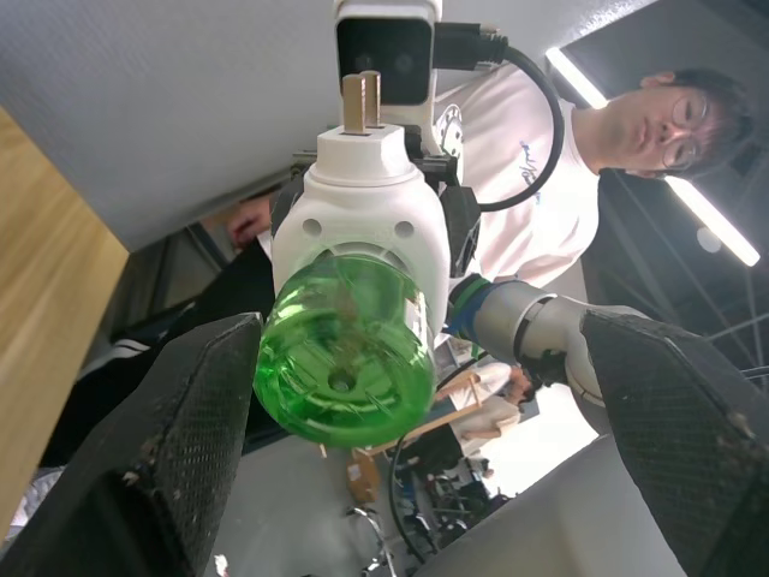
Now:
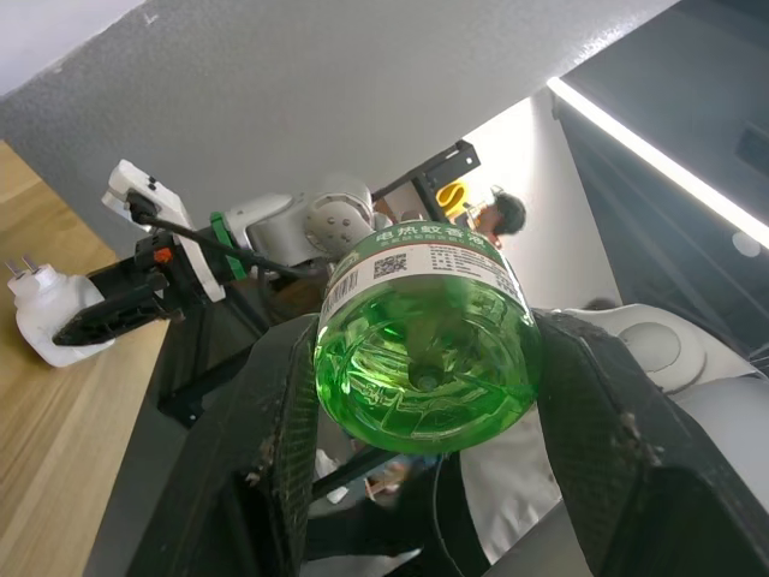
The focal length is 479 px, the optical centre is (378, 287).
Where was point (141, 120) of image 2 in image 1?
[106, 33]
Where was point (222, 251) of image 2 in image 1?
moved
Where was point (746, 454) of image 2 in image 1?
hidden
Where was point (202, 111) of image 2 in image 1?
[177, 32]
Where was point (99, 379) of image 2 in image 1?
[40, 319]
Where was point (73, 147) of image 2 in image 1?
[25, 53]
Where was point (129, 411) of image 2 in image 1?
[73, 356]
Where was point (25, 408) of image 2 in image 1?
out of view
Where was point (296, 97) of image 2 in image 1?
[282, 32]
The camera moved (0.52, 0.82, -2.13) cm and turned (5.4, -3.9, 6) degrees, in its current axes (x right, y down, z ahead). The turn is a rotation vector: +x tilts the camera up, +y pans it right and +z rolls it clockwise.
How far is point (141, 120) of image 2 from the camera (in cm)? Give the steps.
Match in image 1: (106, 33)
Lens distortion: small
Corrected for the turn = (106, 33) rotated by (-5.4, 3.9, -6) degrees = (137, 121)
Parallax in x = 137 − 141 = -4 px, too small to triangulate
Estimated depth ≈ 65.6 cm
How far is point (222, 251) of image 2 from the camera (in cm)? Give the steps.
Match in image 1: it moved, so can't triangulate
Estimated depth ≈ 34.2 cm
